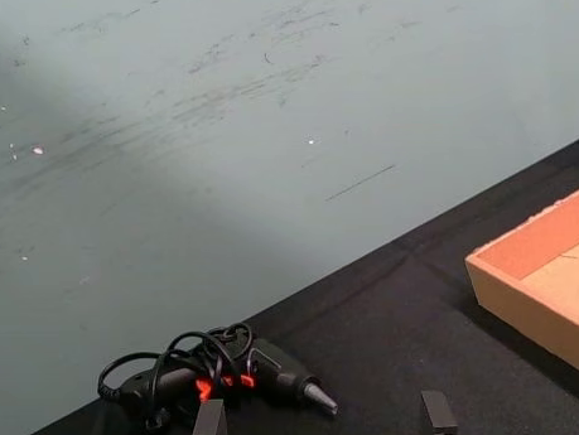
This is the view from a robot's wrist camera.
front-most of the spot at pixel (43,0), the spot at pixel (286,204) = The spot at pixel (43,0).
front-most of the spot at pixel (573,81), the spot at pixel (237,22) = The spot at pixel (237,22).
estimated 3D distance, the spot at pixel (158,107) to the spot at pixel (237,22) = 0.146 m.
the spot at pixel (158,107) camera depth = 0.626 m.
the spot at pixel (18,38) depth estimate = 0.564 m.
straight-line distance the spot at pixel (18,38) to the spot at pixel (66,75) = 0.060 m.
the spot at pixel (43,0)–the spot at pixel (573,81) distance = 0.769 m.
